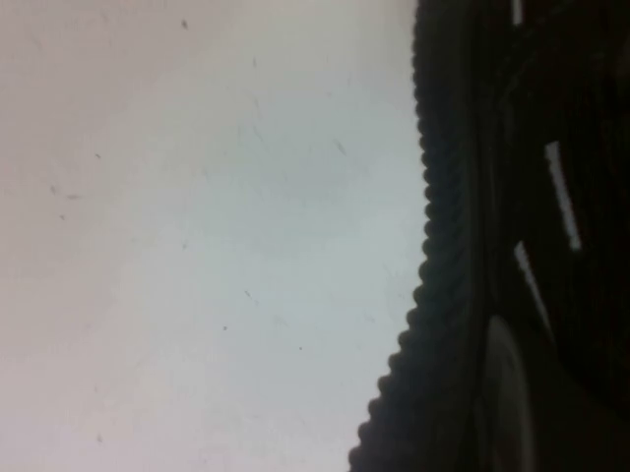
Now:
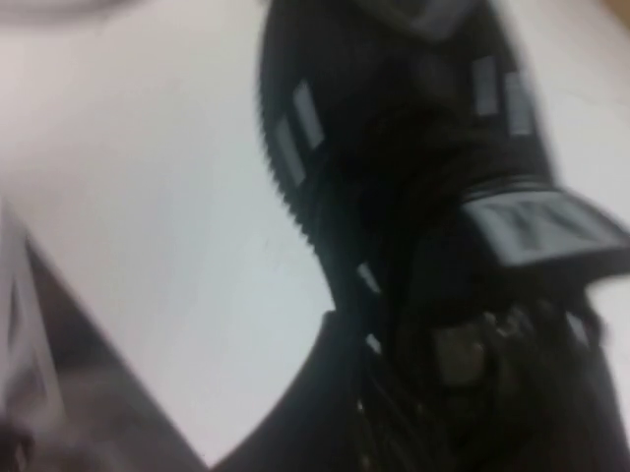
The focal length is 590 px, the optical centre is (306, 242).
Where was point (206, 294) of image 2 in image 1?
out of view
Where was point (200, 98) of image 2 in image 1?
out of view
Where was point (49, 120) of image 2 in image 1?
out of view
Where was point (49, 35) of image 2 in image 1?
out of view
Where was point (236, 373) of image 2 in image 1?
out of view
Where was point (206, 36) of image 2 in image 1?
out of view
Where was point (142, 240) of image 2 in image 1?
out of view
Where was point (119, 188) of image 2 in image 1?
out of view
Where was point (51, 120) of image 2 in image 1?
out of view
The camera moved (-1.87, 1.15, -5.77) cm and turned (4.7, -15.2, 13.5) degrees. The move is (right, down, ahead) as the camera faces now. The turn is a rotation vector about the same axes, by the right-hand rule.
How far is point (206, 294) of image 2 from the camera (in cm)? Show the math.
Match in image 1: out of view, so can't triangulate
Estimated depth ≈ 43.2 cm
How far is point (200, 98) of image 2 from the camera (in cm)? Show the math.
Match in image 1: out of view, so can't triangulate
Estimated depth ≈ 46.1 cm
